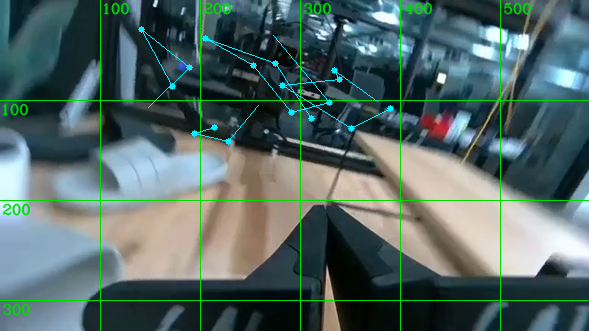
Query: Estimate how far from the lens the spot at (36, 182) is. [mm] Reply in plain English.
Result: It's about 384mm away.
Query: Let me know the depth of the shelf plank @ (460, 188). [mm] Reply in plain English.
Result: That's 364mm.
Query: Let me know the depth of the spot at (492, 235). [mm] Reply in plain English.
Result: It's roughly 255mm from the lens.
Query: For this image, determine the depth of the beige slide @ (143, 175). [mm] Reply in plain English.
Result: I'd say 395mm.
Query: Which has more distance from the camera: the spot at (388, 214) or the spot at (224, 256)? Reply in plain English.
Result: That's the spot at (388, 214).
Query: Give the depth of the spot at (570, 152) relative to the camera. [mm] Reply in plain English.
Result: 3493mm from the camera.
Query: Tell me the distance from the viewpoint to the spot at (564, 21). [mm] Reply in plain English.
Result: It's about 3129mm away.
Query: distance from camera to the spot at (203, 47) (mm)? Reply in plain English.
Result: Somewhere near 3107mm.
